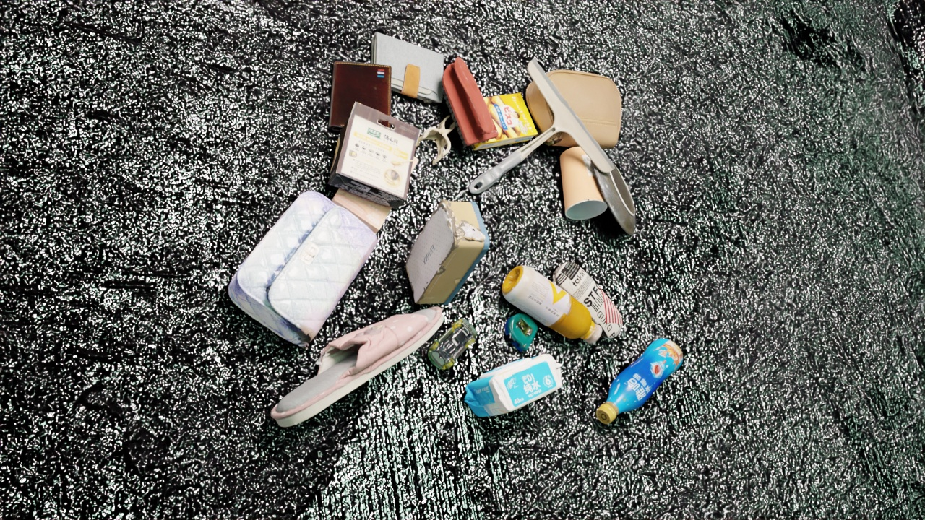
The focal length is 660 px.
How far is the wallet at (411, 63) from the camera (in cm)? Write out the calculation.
Opposite edges: (371, 55), (441, 80)
Actual size ~ 12.8 cm
Size in the image = sqrt((441 - 371)**2 + (80 - 55)**2) = 74 px
Depth = focal length * actual size / size in the image = 660 * 12.8 / 74 = 114.2 cm
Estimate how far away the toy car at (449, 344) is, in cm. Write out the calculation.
Opposite edges: (432, 364), (471, 324)
Actual size ~ 8.5 cm
Size in the image = sqrt((471 - 432)**2 + (364 - 324)**2) = 56 px
Depth = focal length * actual size / size in the image = 660 * 8.5 / 56 = 100.2 cm
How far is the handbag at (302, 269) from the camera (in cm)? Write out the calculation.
Opposite edges: (344, 207), (262, 324)
Actual size ~ 19.7 cm
Size in the image = sqrt((344 - 262)**2 + (324 - 207)**2) = 143 px
Depth = focal length * actual size / size in the image = 660 * 19.7 / 143 = 90.9 cm
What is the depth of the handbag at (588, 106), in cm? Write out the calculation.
Opposite edges: (526, 104), (621, 104)
Actual size ~ 18.5 cm
Size in the image = 621 - 526 = 95 px
Depth = focal length * actual size / size in the image = 660 * 18.5 / 95 = 128.5 cm
